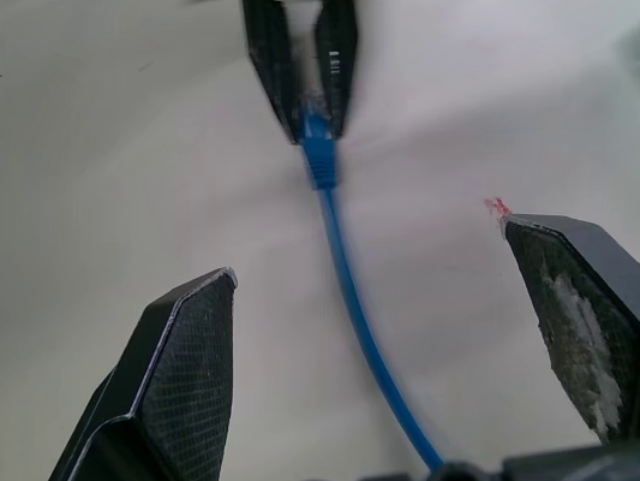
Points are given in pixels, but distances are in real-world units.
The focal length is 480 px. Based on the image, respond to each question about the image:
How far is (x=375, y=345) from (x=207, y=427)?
89 mm

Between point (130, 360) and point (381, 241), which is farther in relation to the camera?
point (381, 241)

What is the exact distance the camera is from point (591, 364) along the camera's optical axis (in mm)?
71

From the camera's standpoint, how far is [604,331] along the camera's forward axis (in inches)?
2.63

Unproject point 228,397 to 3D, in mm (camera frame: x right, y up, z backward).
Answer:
(-17, -30, -90)

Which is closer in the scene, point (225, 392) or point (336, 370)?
point (225, 392)

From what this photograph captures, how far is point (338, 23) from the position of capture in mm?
185

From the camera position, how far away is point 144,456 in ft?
0.21

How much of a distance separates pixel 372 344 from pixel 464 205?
0.06 metres

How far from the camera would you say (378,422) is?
0.15m

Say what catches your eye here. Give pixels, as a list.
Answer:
- blue cable [354, 295]

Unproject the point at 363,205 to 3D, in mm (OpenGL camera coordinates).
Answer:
(17, 14, -182)

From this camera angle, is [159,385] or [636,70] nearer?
[159,385]

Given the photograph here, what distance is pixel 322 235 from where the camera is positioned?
18.1 cm

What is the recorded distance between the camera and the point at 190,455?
71 millimetres

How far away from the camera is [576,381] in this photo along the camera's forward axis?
0.08m

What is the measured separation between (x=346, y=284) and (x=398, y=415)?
0.05m

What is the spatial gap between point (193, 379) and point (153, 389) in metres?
0.01
